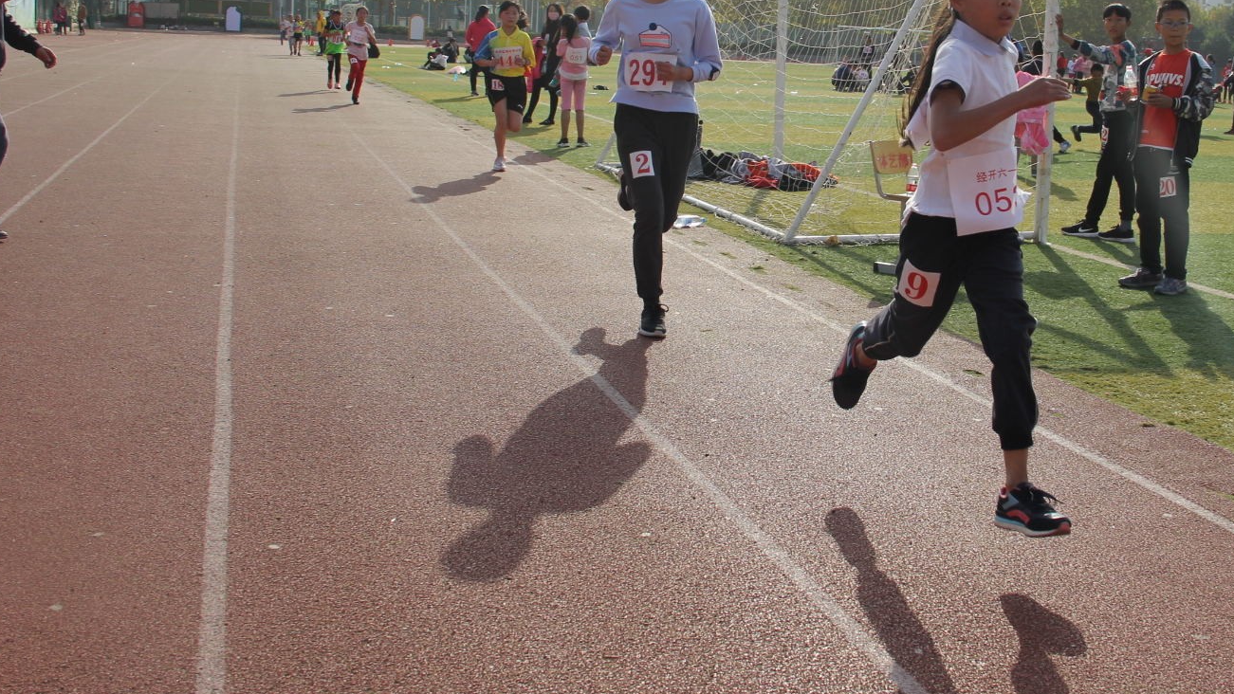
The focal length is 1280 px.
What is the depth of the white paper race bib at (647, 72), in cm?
712.9
